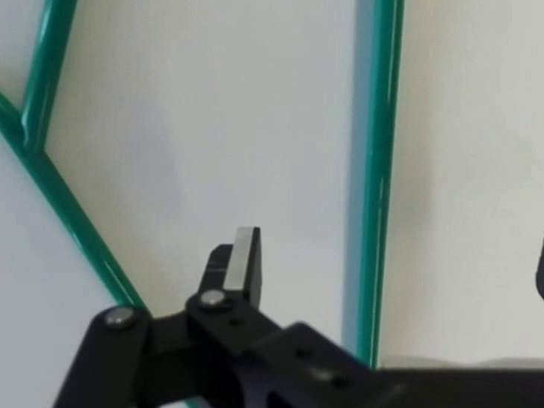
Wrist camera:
1. From where this photo was taken, how far away is pixel x=356, y=4? Report lengths in millimeters. Roughly is fine.
Approx. 153 mm.
2. What distance is pixel x=396, y=30 from the camera at? Report lengths in millimeters. Roughly is fine.
Approx. 153 mm.
3. Tell me how far into the scene pixel x=244, y=217 sits, measured from the camera. Report lengths in millimeters. Roughly is fine.
Approx. 186 mm.
